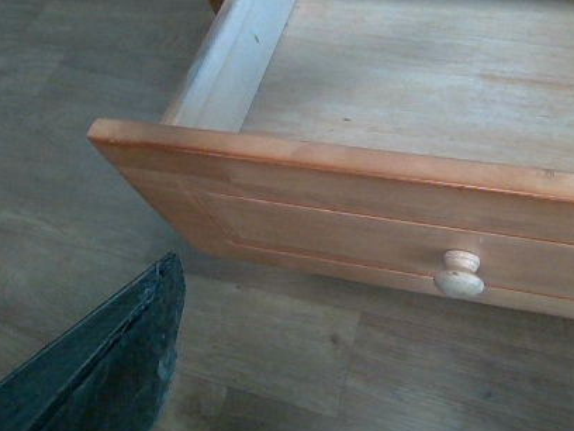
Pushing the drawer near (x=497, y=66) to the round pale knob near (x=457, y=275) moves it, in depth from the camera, closer
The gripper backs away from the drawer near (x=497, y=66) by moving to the left.
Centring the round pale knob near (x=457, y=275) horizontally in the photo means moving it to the left.
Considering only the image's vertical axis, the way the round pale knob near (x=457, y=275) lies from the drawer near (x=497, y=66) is down.
